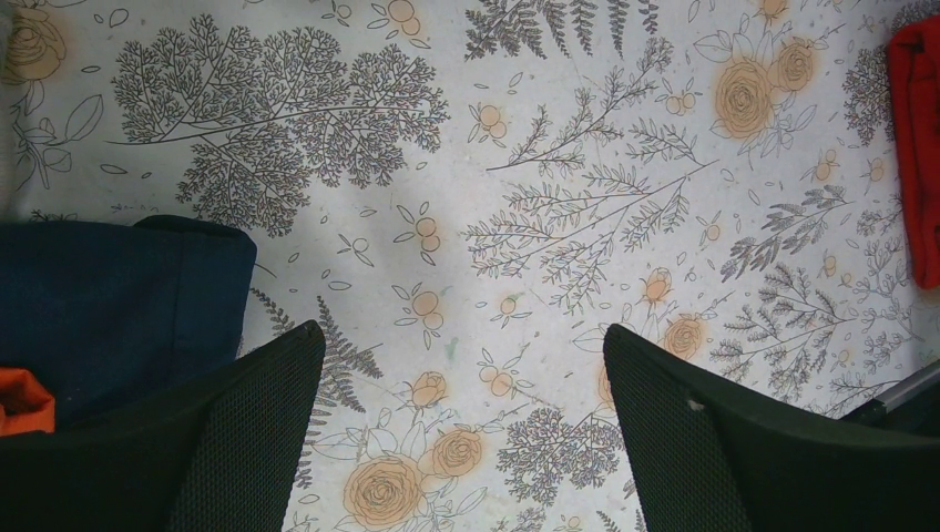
Is the end effector positioned to the right of the dark blue cloth at pixel (122, 296)? (Y/N)
Y.
Is the floral cloth at pixel (513, 172) sitting left or right of the dark blue cloth at pixel (122, 296) in the photo?
Right.
To drag the dark blue cloth at pixel (122, 296) across to the floral cloth at pixel (513, 172), does it go up or down in the image?
Up.
